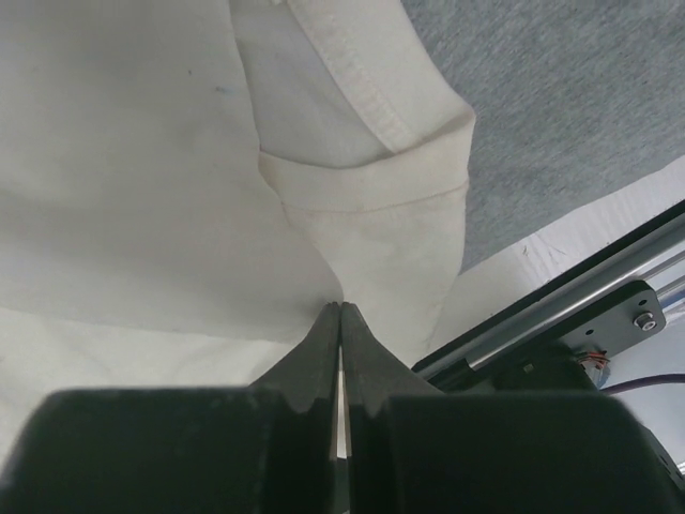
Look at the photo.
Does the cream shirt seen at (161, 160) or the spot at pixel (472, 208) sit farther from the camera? the spot at pixel (472, 208)
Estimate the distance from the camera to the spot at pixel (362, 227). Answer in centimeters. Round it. 18 cm
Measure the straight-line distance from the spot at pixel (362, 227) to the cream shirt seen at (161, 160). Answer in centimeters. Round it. 8 cm
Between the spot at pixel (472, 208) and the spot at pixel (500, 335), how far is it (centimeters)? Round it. 16 cm
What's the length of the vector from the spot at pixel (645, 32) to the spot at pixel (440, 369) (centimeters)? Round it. 25 cm
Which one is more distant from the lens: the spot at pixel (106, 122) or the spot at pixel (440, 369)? the spot at pixel (440, 369)
